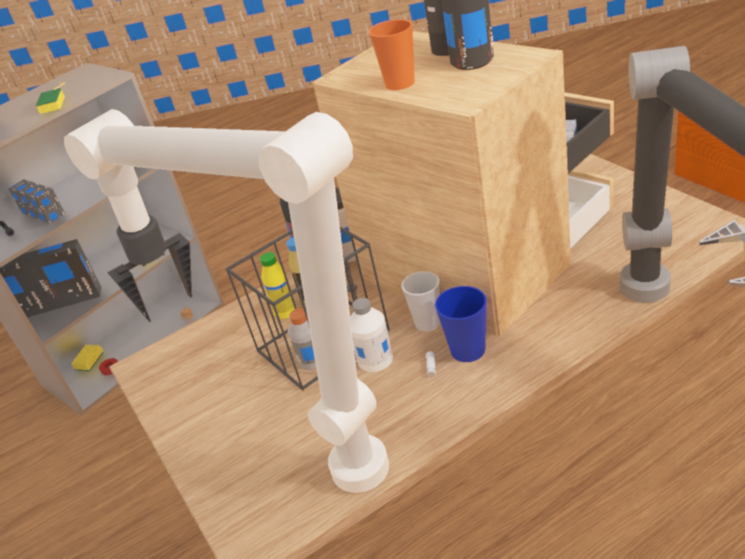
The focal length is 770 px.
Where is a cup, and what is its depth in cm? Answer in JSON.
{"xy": [423, 302], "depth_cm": 136.3}
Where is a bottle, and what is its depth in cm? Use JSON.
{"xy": [302, 339], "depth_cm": 134.9}
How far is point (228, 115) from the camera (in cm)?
444.7
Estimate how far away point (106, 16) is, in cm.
419.9
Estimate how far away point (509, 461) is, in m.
2.162
